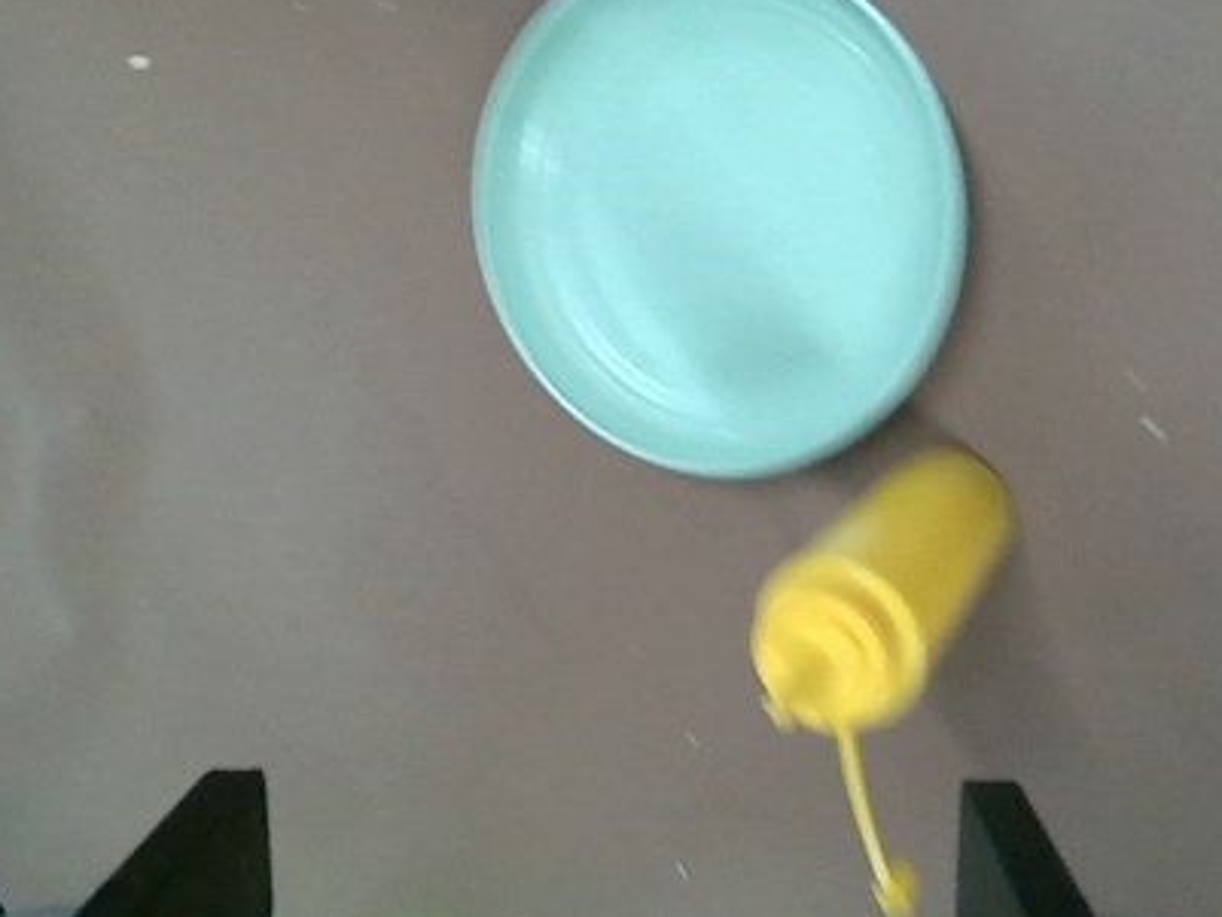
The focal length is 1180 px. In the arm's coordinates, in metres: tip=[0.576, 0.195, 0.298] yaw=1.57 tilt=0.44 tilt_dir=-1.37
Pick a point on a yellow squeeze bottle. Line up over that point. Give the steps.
Yellow squeeze bottle: pixel (860, 613)
Where the gripper would land: (1011, 386)
Gap right in the image: about -0.014 m
Gap up in the image: about -0.035 m
Image right, in the arm's axes = (cos(yaw), sin(yaw)) = (cos(1.57), sin(1.57)) = (0.001, 1.000)
Image up, in the arm's axes = (-sin(yaw), cos(yaw)) = (-1.000, 0.001)
Move = gap right * image right + gap up * image up = -0.014 * (0.001, 1.000) + (-0.035) * (-1.000, 0.001) = (0.035, -0.014) m
Target = tip + move = (0.576, 0.195) + (0.035, -0.014) = (0.611, 0.181) m
Length of the move = sqrt(0.035^2 + (-0.014)^2) = 0.038 m
Lined up before moving (within 0.02 m)? 0.038 >= 0.02, so no
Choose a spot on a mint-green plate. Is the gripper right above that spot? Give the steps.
Mint-green plate: pixel (717, 187)
Where the gripper would land: (1011, 386)
Gap right in the image: about -0.115 m
Gap up in the image: about 0.071 m
Image right, in the arm's axes = (cos(yaw), sin(yaw)) = (cos(1.57), sin(1.57)) = (0.001, 1.000)
Image up, in the arm's axes = (-sin(yaw), cos(yaw)) = (-1.000, 0.001)
Move = gap right * image right + gap up * image up = -0.115 * (0.001, 1.000) + 0.071 * (-1.000, 0.001) = (-0.071, -0.115) m
Target = tip + move = (0.576, 0.195) + (-0.071, -0.115) = (0.505, 0.080) m
Length of the move = sqrt((-0.071)^2 + (-0.115)^2) = 0.135 m
Lined up (within 0.02 m)? 0.135 >= 0.02, so no
